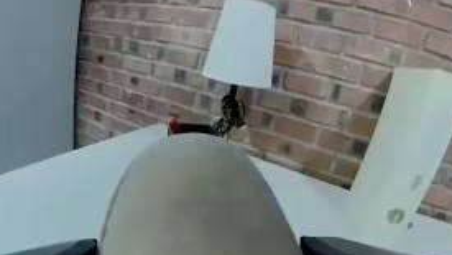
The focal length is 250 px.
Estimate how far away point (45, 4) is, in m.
0.679
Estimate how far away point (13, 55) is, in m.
0.640
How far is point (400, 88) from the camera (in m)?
0.430
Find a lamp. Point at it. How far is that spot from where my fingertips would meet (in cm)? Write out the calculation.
Where the fingertips would meet: pixel (226, 231), depth ≈ 11.0 cm
Lamp: pixel (237, 61), depth ≈ 50.0 cm
Ahead = object depth - fingertip depth = 50.0 - 11.0 = 39.0 cm
Right of the fingertips ≈ 5.0 cm
Down from the fingertips ≈ -16.9 cm
Total distance = √(ahead² + right² + down²) = √(39.0² + 5.0² + (-16.9)²) = 42.8 cm
